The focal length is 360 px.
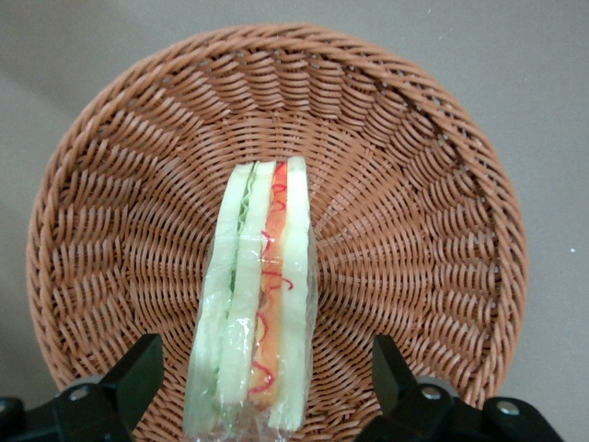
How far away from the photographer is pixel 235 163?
24.1cm

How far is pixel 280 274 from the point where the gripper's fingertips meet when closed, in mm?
30

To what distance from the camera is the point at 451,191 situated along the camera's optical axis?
217 mm

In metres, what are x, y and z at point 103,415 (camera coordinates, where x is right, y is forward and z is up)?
(-0.051, 0.093, -0.050)

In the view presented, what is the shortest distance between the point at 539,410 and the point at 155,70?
35.1cm

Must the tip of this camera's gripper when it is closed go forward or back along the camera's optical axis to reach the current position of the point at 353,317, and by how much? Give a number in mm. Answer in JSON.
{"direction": "forward", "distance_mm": 86}

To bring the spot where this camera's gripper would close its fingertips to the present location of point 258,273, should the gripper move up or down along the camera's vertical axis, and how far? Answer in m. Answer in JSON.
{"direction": "up", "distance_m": 0.030}

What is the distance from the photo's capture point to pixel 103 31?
0.821 feet

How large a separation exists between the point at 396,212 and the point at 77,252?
0.690ft

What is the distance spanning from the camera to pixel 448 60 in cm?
24.3

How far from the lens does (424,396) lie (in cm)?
10.2

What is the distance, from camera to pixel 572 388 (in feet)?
0.864

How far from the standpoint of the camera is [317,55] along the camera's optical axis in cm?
19.8

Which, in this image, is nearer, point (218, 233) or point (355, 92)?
point (218, 233)

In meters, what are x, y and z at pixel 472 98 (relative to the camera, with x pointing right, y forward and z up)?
(0.121, 0.245, 0.088)

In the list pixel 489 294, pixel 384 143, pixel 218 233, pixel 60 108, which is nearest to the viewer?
pixel 218 233

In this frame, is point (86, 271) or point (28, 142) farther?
point (28, 142)

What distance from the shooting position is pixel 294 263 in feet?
0.568

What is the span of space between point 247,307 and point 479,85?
0.216 metres

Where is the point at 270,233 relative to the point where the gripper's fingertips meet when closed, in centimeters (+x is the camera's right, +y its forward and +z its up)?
(-0.1, 1.7, 4.9)

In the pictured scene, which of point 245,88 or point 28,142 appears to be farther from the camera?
point 28,142

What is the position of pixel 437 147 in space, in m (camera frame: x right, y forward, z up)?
(0.082, 0.208, 0.046)

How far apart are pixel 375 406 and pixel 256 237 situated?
0.152 meters

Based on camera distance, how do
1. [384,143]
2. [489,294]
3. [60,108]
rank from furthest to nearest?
[60,108] > [384,143] > [489,294]

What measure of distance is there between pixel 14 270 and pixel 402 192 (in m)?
0.293

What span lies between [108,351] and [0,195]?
0.145 meters

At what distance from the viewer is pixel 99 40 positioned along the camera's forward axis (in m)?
0.251
